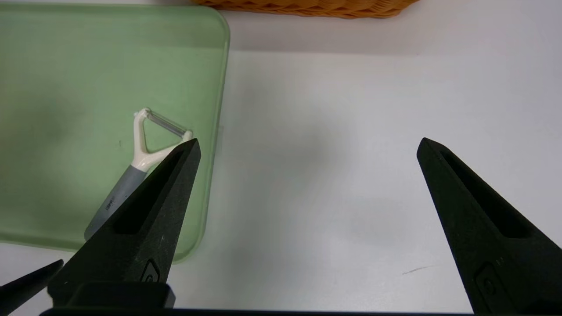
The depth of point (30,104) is 32.2 centimeters.
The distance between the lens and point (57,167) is 30.7 centimeters.
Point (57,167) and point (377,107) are 34.5 centimeters apart.
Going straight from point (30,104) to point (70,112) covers 5.2 centimeters.
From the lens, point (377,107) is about 28.2 centimeters away.
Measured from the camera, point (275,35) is 30.6 centimeters away.
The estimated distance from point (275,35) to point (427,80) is 16.3 centimeters.
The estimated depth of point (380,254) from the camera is 26.1 centimeters.
